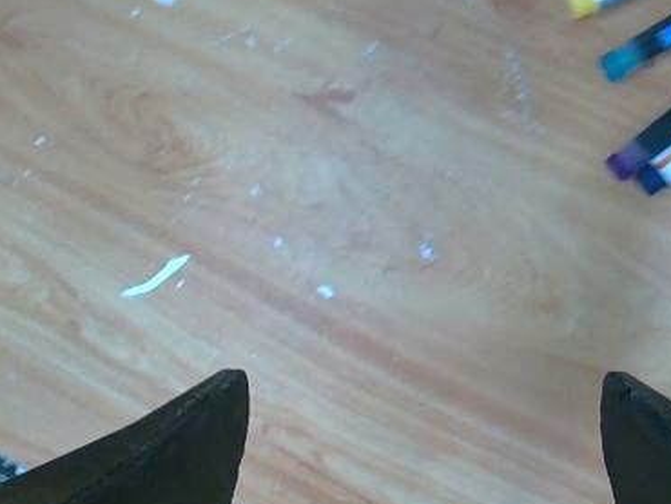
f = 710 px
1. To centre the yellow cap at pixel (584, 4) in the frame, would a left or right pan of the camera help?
Right.
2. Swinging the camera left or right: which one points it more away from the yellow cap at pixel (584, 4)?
Left.
